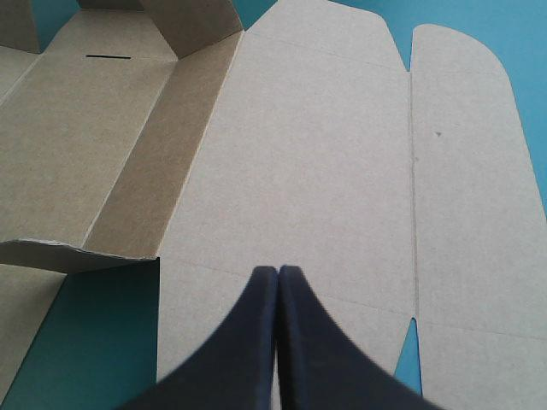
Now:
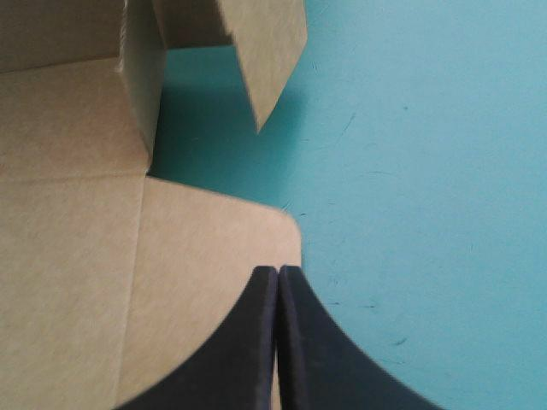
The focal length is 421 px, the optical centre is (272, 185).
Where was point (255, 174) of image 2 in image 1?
hidden
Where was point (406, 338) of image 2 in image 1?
out of view
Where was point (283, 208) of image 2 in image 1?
hidden
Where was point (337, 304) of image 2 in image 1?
hidden
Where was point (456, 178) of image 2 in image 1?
[474, 290]
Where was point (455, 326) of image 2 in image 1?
out of view
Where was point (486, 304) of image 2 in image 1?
out of view
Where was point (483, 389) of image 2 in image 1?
out of view
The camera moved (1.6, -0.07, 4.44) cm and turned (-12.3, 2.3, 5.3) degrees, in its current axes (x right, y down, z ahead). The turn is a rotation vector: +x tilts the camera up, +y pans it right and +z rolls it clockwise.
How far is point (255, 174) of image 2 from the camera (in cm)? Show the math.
Match in image 1: hidden, so can't triangulate
Depth ≈ 28.4 cm
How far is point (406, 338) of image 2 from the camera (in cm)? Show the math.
Match in image 1: out of view, so can't triangulate
Depth ≈ 23.4 cm
